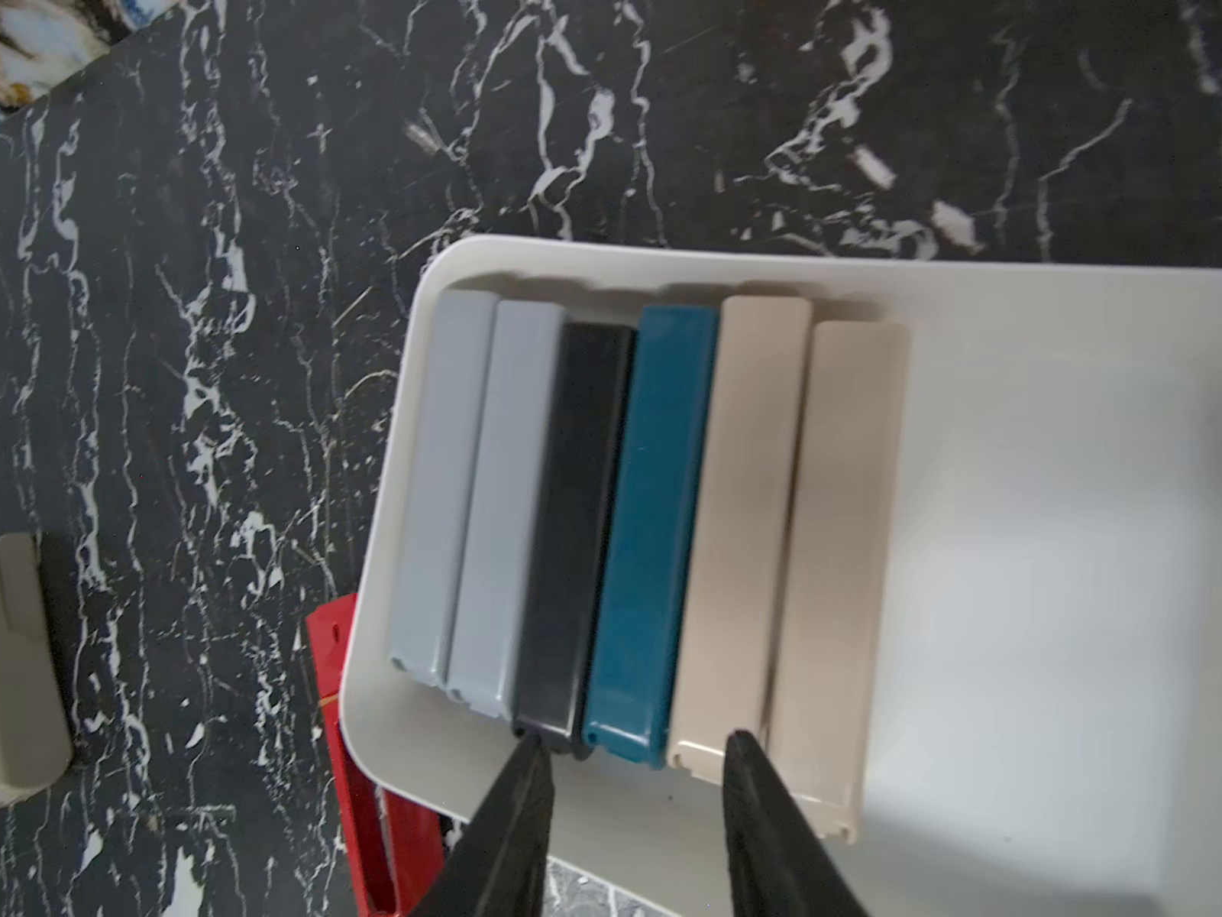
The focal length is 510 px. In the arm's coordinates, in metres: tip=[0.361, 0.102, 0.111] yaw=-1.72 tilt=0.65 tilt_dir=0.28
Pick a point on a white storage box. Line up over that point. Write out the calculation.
White storage box: pixel (1142, 578)
Spot straight below the gripper: (706, 671)
Error right in the image ≈ 0.124 m
Error up in the image ≈ 0.027 m
Image right, in the arm's axes = (cos(yaw), sin(yaw)) = (cos(-1.72), sin(-1.72)) = (-0.149, -0.989)
Image up, in the arm's axes = (-sin(yaw), cos(yaw)) = (0.989, -0.149)
Move = error right * image right + error up * image up = 0.124 * (-0.149, -0.989) + 0.027 * (0.989, -0.149) = (0.008, -0.127) m
Target = tip + move = (0.361, 0.102) + (0.008, -0.127) = (0.369, -0.025) m
Distance to move = sqrt(0.008^2 + (-0.127)^2) = 0.127 m
Lined up before the move (within 0.02 m)? 0.127 >= 0.02, so no
